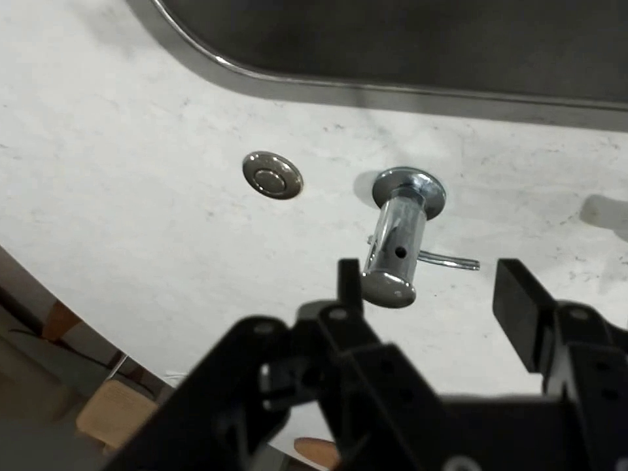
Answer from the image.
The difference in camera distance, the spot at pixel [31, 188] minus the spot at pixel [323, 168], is 15.6 cm.
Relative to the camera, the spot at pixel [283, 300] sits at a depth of 51.2 cm.
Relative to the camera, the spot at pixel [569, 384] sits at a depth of 9.2 cm.
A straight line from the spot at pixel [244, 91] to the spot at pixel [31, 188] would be 30.3 cm long.
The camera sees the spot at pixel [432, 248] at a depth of 36.3 cm.
